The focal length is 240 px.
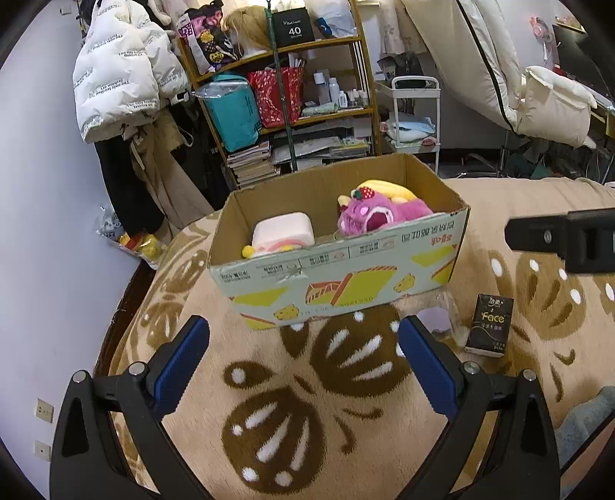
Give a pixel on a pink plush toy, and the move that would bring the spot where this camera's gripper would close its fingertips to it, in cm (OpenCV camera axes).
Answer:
(380, 217), offset (6.8, -6.4, 7.0)

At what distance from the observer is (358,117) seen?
0.91m

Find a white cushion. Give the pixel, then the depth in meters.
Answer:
(284, 230), 0.295 meters

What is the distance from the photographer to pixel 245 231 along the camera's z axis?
314 mm

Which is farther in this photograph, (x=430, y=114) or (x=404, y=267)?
(x=430, y=114)

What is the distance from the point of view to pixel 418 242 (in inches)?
7.48

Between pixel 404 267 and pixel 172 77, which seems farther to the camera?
pixel 172 77

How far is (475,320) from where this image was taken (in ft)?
0.64

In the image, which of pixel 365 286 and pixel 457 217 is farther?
pixel 365 286

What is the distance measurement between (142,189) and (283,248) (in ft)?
2.77

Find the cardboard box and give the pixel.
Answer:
(346,277)

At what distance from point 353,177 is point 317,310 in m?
0.17

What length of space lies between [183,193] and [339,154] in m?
0.71

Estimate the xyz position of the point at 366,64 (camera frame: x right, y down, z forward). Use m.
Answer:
(0.237, -0.710, 0.672)

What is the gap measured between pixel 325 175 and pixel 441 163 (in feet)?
4.18

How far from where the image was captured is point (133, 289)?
987 mm

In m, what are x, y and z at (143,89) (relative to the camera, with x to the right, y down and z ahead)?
(-0.485, -0.486, 0.461)

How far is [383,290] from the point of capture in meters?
0.23

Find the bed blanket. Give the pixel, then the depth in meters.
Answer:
[307,384], 0.214 meters

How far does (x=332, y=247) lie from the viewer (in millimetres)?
181

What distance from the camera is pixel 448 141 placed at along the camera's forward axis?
3.711 ft
